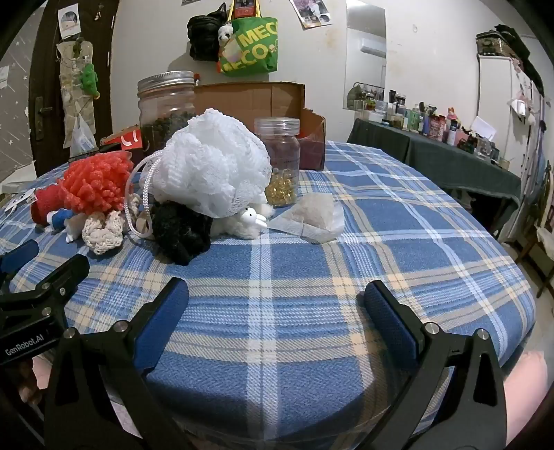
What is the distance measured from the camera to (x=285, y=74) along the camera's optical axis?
1117mm

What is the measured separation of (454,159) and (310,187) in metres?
0.926

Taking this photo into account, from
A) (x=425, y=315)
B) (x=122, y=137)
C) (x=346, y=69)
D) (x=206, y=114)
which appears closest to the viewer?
(x=425, y=315)

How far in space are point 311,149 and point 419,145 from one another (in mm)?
700

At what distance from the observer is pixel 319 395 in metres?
0.062

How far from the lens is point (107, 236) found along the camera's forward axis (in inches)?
4.63

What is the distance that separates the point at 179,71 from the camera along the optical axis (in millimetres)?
137

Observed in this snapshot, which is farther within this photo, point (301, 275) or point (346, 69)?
point (346, 69)

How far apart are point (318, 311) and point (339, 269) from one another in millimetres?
34

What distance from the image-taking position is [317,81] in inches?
44.56

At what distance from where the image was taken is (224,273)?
0.398 feet

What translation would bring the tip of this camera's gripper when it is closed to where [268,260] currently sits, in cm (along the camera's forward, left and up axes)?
(0.3, 0.5, 1.2)

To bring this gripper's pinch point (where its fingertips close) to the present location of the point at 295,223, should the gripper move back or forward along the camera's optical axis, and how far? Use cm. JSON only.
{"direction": "forward", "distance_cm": 2.9}

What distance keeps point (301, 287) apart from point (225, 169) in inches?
3.15

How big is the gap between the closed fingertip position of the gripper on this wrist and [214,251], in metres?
0.045

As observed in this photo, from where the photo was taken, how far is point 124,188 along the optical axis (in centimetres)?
13.0

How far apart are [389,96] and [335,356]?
1589 millimetres

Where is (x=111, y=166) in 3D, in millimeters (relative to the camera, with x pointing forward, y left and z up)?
(116, 117, 39)

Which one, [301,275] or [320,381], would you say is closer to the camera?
[320,381]

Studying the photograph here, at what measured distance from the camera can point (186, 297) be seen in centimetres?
10.0

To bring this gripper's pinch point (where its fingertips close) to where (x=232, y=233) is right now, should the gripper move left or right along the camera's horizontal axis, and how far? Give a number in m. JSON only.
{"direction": "left", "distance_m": 0.032}

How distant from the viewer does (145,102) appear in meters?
0.141

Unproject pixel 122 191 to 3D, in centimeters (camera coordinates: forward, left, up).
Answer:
(12.9, 11.4, 2.2)

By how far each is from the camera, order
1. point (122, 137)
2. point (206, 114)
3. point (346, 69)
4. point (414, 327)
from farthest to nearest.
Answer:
point (346, 69) > point (122, 137) > point (206, 114) > point (414, 327)

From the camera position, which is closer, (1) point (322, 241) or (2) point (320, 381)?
(2) point (320, 381)

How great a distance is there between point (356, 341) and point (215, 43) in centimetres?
136.7

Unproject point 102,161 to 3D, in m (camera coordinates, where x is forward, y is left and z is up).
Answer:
(0.113, 0.125, 0.043)
